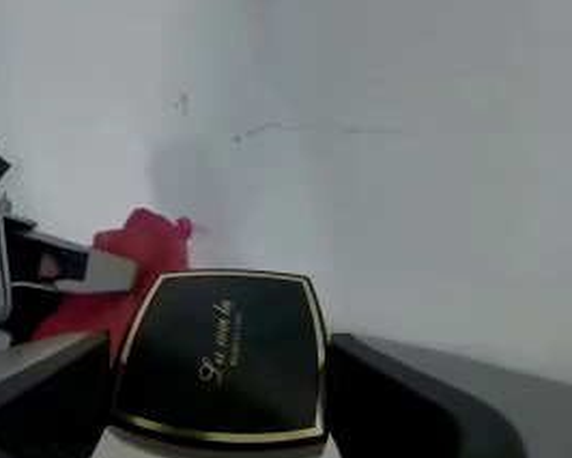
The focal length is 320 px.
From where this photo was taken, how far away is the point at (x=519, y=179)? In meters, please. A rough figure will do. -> ~0.20 meters
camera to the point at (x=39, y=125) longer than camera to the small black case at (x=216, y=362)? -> yes
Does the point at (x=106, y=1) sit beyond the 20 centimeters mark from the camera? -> yes
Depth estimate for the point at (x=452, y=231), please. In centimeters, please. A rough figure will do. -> ~23 centimeters
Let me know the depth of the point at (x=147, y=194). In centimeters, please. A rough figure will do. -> ~34 centimeters
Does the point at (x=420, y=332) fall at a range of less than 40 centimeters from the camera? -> yes
